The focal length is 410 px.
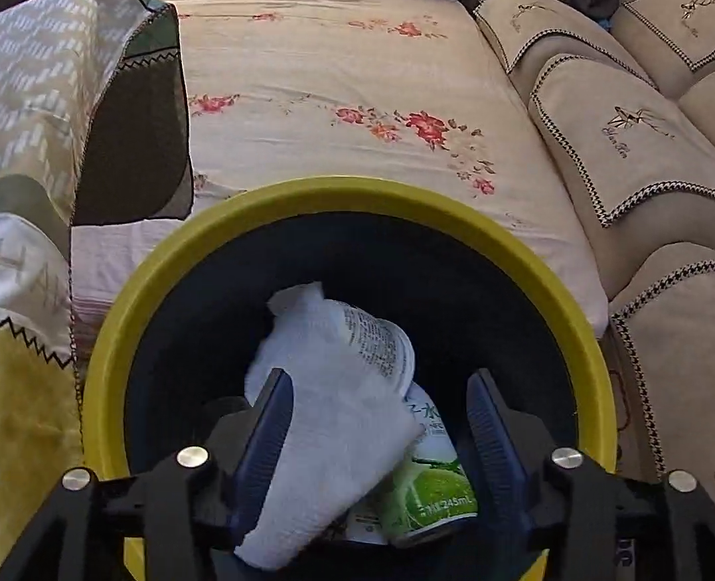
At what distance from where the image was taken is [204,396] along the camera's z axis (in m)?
0.223

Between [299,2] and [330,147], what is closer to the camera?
[330,147]

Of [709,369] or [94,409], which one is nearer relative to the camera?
[94,409]

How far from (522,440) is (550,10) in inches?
62.56

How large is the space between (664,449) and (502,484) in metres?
0.688

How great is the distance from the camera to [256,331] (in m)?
0.241

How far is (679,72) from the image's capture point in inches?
38.23

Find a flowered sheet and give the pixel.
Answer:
[343, 70]

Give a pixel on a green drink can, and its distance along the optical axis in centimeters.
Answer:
(431, 485), 20.2 centimeters

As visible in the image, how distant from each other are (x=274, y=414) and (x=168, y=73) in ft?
1.309

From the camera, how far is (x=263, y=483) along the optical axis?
8.7cm

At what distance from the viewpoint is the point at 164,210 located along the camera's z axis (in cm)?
47.9

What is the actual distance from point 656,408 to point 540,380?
57.4 cm

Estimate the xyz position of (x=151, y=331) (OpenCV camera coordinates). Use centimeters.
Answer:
(-9.2, 1.9, 16.6)

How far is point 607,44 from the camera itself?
106.8 centimetres

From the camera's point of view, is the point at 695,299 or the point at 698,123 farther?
the point at 698,123

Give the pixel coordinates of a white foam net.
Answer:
(330, 435)

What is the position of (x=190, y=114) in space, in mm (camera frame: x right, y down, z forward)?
(-441, -454, 935)

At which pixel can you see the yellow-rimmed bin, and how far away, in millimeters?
[567,306], 182 millimeters

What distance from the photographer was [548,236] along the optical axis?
0.860m

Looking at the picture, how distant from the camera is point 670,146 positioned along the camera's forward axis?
682 millimetres
